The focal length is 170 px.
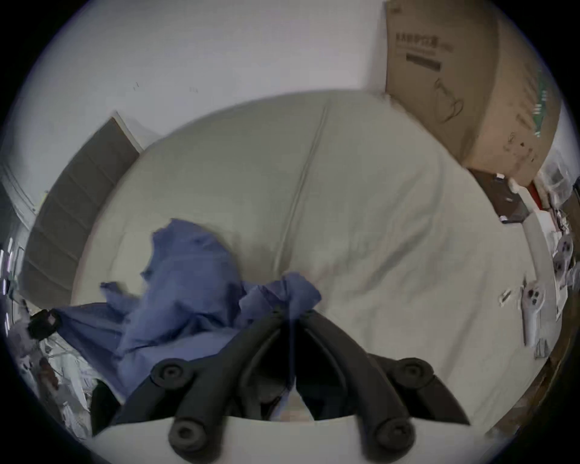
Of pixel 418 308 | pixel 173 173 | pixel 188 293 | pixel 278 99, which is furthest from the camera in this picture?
pixel 278 99

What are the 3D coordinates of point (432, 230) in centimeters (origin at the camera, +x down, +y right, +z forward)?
(-0.3, 21.7, 20.3)

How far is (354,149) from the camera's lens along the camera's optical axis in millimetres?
322

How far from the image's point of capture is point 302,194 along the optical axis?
27.6 cm

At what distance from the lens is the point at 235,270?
0.224m

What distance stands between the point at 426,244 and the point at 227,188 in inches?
14.17

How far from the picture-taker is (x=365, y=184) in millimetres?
266

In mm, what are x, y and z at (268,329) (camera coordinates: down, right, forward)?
(48, -11, 76)

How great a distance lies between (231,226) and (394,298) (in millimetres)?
256

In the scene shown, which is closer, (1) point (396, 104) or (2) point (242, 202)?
(2) point (242, 202)

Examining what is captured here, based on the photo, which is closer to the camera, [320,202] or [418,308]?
[418,308]

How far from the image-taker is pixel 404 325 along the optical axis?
0.151m

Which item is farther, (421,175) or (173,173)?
(173,173)

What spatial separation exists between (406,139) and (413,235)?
0.300 m

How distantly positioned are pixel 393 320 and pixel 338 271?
0.303 ft

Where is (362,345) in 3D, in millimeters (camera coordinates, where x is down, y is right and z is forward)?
(125, 80, 152)

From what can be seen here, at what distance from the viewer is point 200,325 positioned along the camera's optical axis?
0.621ft

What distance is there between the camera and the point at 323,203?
25.9 cm

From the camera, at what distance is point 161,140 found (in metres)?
0.731

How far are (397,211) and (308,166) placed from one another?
0.589 feet

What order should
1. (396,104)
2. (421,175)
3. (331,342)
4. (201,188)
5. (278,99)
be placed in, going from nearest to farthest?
1. (331,342)
2. (421,175)
3. (201,188)
4. (396,104)
5. (278,99)

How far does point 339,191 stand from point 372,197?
5.5cm

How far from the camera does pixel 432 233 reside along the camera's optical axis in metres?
0.200
